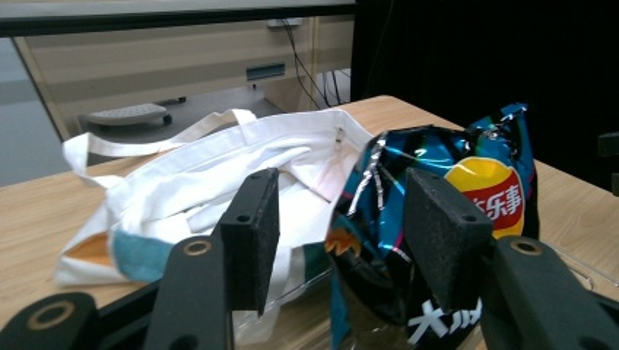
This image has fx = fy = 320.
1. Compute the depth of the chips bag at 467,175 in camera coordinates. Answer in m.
0.164
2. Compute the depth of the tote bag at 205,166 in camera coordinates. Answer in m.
0.395
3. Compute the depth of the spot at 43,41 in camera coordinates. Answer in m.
1.087
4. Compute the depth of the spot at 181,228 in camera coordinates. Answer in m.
0.343
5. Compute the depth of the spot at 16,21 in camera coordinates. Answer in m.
0.813
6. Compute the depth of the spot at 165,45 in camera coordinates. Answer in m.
1.309
